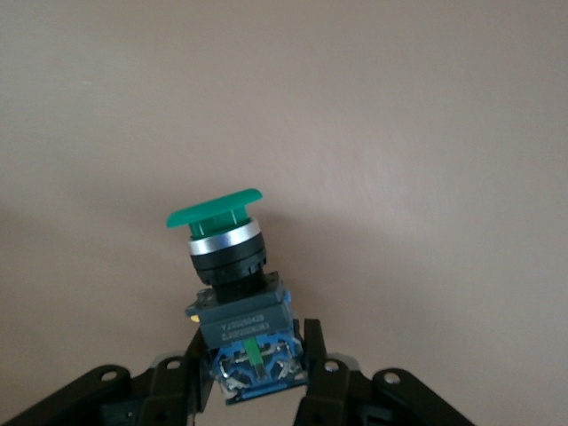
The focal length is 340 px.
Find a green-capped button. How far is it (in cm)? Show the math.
Position in the image: (219, 215)
Endpoints: (211, 200), (221, 232)
Size in pixels = sqrt((221 - 211)**2 + (232 - 200)**2) = 34 px
Actual size ~ 1.3 cm
Distance from the camera = focal length * actual size / size in pixels = 340 * 1.3 / 34 = 13.0 cm
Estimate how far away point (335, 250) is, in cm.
25.4
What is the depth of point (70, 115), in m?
0.264
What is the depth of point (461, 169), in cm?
24.5
